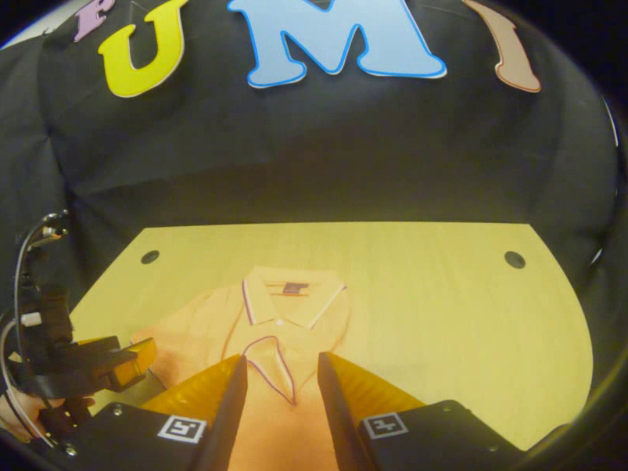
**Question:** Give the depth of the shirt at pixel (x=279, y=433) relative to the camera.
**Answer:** 20.0 cm.

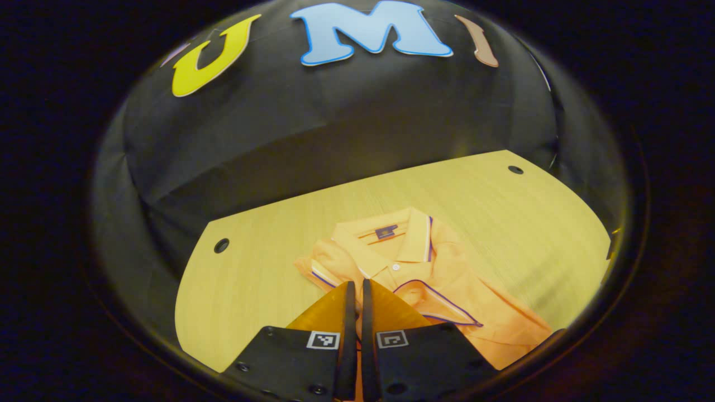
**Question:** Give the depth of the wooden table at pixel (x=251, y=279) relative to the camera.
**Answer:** 26.4 cm.

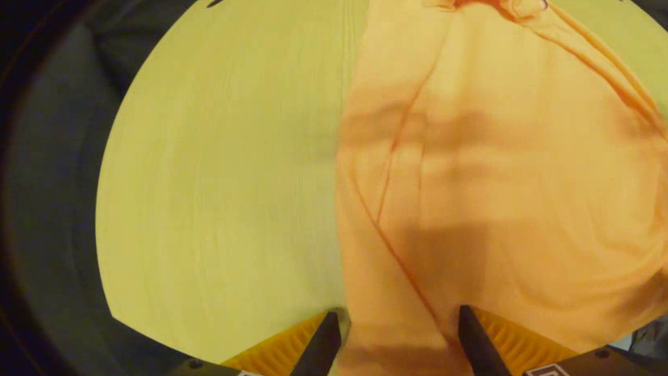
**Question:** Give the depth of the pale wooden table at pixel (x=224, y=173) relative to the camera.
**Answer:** 21.4 cm.

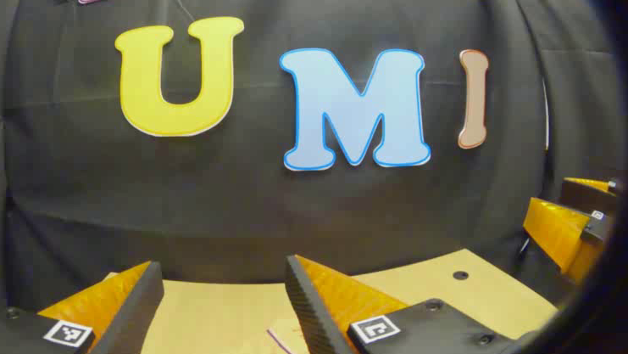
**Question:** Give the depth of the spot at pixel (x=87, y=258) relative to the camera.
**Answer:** 56.7 cm.

